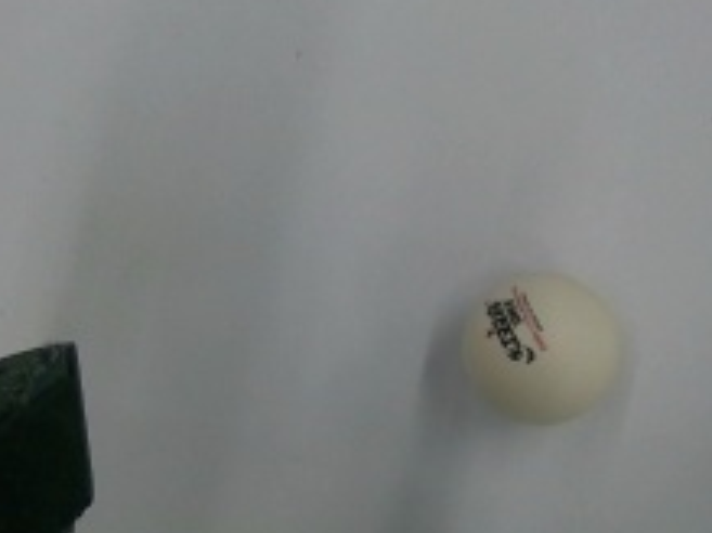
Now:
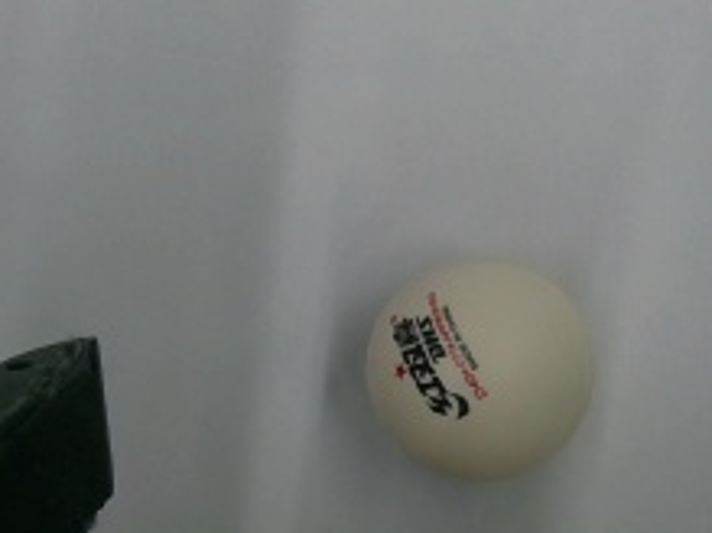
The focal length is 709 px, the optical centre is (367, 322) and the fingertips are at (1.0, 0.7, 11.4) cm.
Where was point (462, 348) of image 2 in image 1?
[533, 317]
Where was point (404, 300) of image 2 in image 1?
[494, 292]
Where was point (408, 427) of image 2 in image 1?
[490, 370]
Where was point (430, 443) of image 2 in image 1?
[504, 381]
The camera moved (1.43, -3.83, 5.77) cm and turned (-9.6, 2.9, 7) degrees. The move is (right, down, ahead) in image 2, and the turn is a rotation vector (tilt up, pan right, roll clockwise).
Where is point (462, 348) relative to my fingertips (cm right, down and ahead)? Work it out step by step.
Same point in image 1: (533, 317)
Lens distortion: small
Corrected for the turn = (533, 317) rotated by (9.6, -2.9, -7) degrees = (489, 180)
Shift in y = 180 - 348 = -168 px
Pixels from centre = 180 - 322 = -142 px
Depth = (focal length × move down - pixels from centre × move ahead) / shift = (709 × (-3.83) - (-142) × 5.77) / (-168) = (-2715.47 - (-819.34)) / (-168) = -1896.13 / (-168) = 11.3 cm
Right of the camera = (x - centre x) × depth / focal length = (462 - 367) × 11.3 / 709 = 1.5 cm
Down from the camera = (y - centre y) × depth / focal length = (348 - 322) × 11.3 / 709 = 0.4 cm
From the fingertips = (right, down, depth) - fingertips = (1.5, 0.4, 11.3) - (1.0, 0.7, 11.4) = (0.5, -0.3, -0.1) cm
Would the fingertips close on that exact spot? yes
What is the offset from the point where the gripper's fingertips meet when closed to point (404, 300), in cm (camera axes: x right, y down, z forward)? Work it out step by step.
Same point in image 1: (494, 292)
Lens distortion: small
Corrected for the turn = (494, 292) rotated by (9.6, -2.9, -7) degrees = (448, 159)
Shift in y = 159 - 300 = -141 px
Pixels from centre = 159 - 322 = -163 px
Depth = (focal length × move down - pixels from centre × move ahead) / shift = (709 × (-3.83) - (-163) × 5.77) / (-141) = (-2715.47 - (-940.51)) / (-141) = -1774.96 / (-141) = 12.6 cm
Right of the camera = (x - centre x) × depth / focal length = (404 - 367) × 12.6 / 709 = 0.7 cm
Down from the camera = (y - centre y) × depth / focal length = (300 - 322) × 12.6 / 709 = -0.4 cm
From the fingertips = (right, down, depth) - fingertips = (0.7, -0.4, 12.6) - (1.0, 0.7, 11.4) = (-0.3, -1.1, 1.2) cm
Would the fingertips close on that exact spot? no
